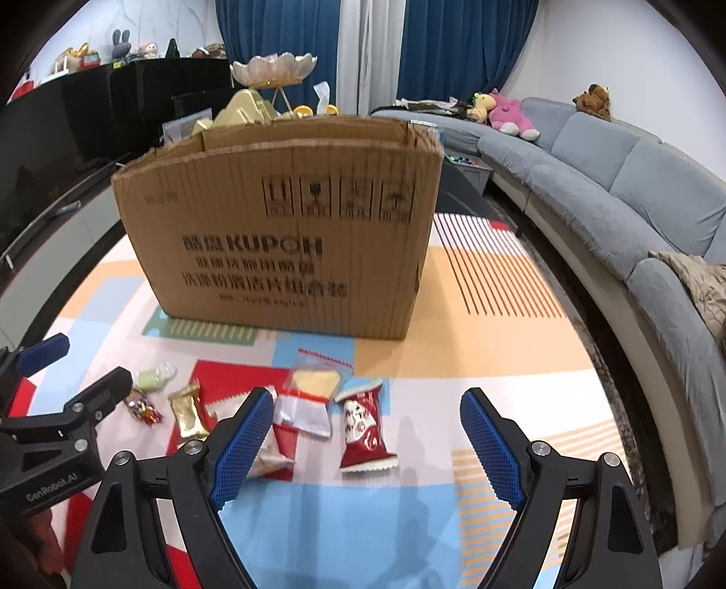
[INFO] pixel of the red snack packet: (363, 430)
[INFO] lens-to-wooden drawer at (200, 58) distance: Wooden drawer not found
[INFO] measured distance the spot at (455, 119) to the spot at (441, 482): 84.3 inches
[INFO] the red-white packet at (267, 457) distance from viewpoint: 5.2 inches
